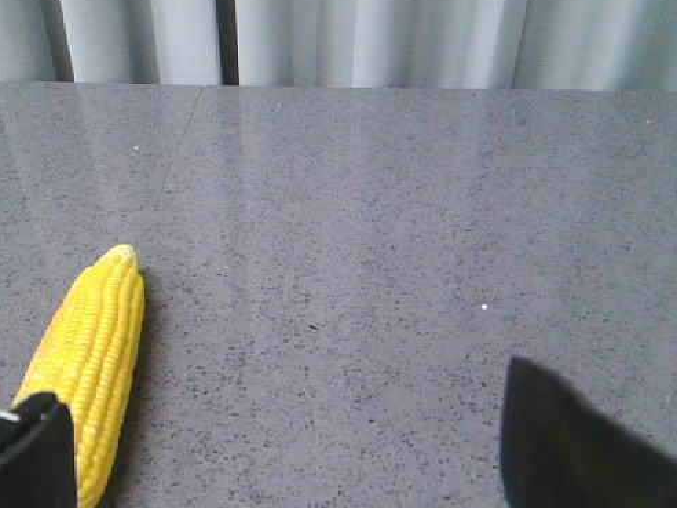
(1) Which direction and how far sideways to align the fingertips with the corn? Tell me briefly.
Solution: Probably 9.5 centimeters to the left.
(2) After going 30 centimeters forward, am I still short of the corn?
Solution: nope
